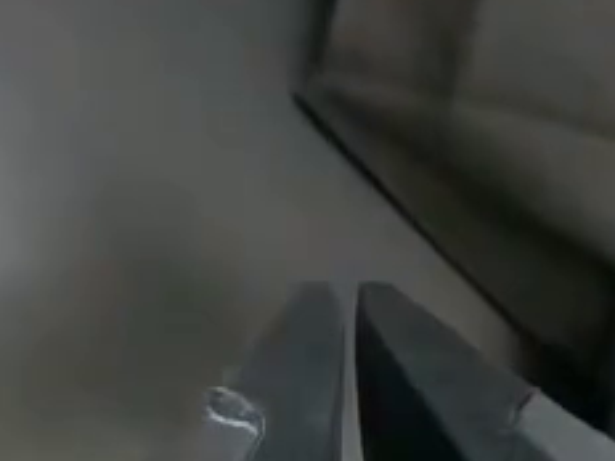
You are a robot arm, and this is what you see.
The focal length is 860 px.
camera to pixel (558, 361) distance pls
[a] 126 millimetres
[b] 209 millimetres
b
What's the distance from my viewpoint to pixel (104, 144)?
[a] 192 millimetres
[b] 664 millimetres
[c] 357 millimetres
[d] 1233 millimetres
a
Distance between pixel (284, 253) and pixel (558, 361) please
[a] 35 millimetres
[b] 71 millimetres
b
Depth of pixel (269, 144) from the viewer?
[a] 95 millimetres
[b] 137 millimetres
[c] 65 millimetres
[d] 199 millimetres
d
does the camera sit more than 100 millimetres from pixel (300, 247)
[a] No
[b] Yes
b
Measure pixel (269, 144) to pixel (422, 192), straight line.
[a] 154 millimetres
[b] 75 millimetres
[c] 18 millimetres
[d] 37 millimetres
d
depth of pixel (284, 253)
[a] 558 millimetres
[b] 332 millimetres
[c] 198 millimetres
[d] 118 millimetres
c
